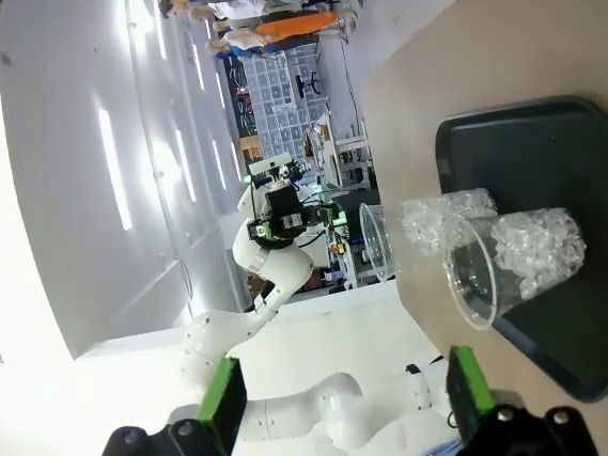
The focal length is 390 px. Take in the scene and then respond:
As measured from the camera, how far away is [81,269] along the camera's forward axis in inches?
93.88

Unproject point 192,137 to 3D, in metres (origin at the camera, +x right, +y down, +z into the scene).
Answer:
(-1.633, -1.338, 5.356)

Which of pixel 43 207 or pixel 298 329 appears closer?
pixel 298 329

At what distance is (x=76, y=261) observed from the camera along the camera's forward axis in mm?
2338

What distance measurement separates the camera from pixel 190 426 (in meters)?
0.10

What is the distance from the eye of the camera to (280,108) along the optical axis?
6050 mm

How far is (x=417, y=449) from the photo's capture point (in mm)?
2052

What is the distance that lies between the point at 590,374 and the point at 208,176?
593.5 centimetres

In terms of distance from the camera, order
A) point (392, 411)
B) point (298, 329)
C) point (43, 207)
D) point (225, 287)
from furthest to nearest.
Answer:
point (225, 287)
point (43, 207)
point (298, 329)
point (392, 411)

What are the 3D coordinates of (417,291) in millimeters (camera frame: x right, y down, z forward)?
(254, 141, 822)

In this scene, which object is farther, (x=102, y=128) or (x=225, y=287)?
(x=225, y=287)

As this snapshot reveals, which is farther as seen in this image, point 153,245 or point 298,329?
point 153,245

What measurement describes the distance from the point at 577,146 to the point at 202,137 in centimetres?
591.4

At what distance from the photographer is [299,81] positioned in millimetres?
6012

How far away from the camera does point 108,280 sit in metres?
2.70

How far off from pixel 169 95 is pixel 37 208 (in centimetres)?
307.4

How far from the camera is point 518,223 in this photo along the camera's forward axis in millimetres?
260

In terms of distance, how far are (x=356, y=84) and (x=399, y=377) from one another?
3.95m

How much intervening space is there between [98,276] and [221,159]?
4023mm

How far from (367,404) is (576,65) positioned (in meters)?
0.79

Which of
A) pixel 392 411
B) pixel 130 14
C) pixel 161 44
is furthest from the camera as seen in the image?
pixel 161 44

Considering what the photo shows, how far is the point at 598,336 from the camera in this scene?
24.5 centimetres

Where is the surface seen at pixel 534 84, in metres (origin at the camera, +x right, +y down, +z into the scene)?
(0.199, -0.127, 0.274)
